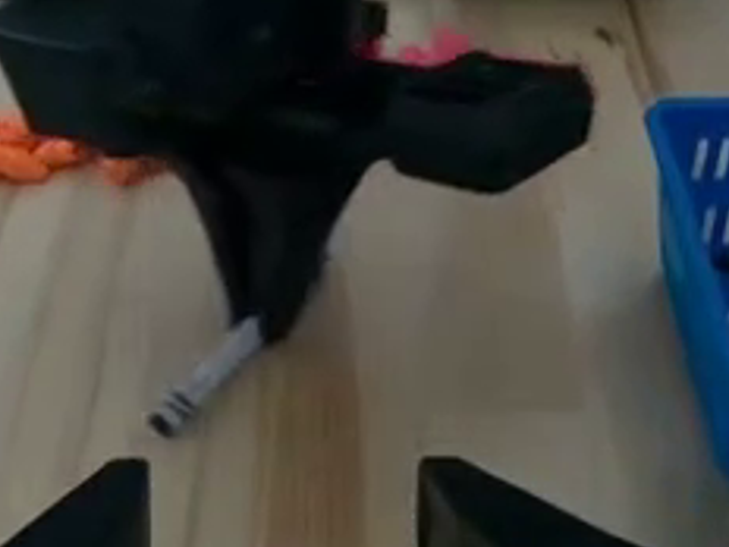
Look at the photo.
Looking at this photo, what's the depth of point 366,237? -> about 374 millimetres
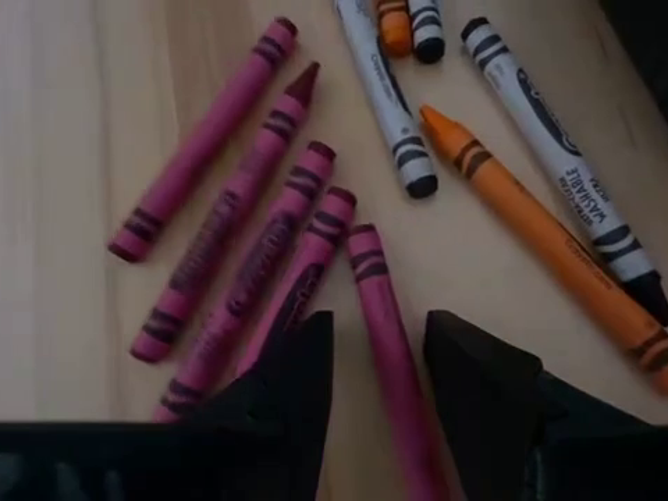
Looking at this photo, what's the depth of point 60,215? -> about 130 millimetres
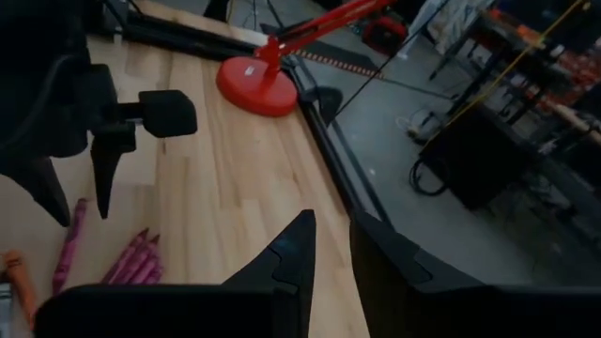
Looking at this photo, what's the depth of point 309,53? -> about 2868 millimetres
